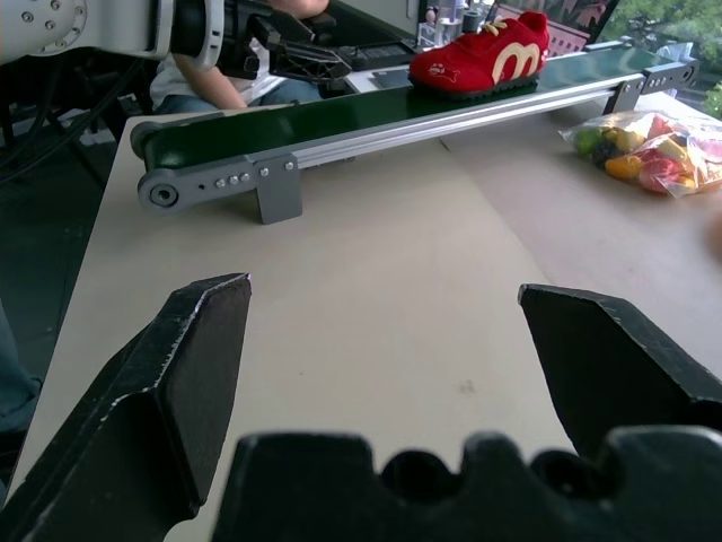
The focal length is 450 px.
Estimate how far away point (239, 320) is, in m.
0.096
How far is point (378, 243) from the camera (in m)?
0.406
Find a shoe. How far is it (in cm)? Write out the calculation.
Pixel: (502, 57)
Edges: (412, 83), (549, 41)
Size in the image = √((549 - 412)² + (83 - 41)²) = 143 px
True size ≈ 16.1 cm
Depth = focal length · true size / size in the image = 450 · 16.1 / 143 = 50.7 cm
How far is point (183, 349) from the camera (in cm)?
6.4
